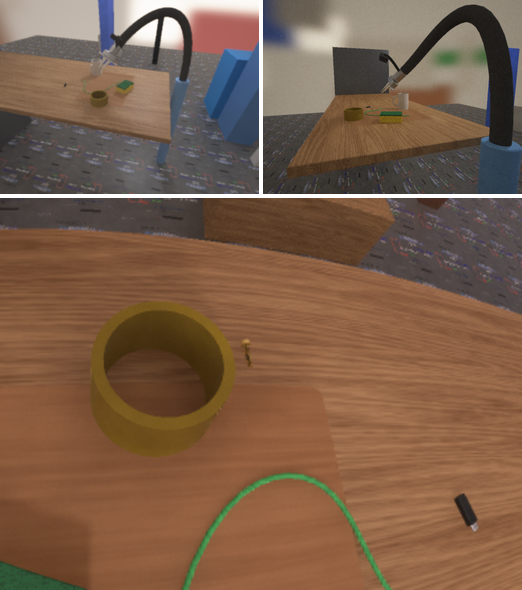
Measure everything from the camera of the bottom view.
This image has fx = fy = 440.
From the lens, the bolt near (247, 350) is about 35 cm away.
Measured in 3D, the distance from the bolt near (247, 350) to point (245, 205) is 134 cm.
Between point (303, 547) and the plug near (467, 510), the more distant from the lens is the plug near (467, 510).
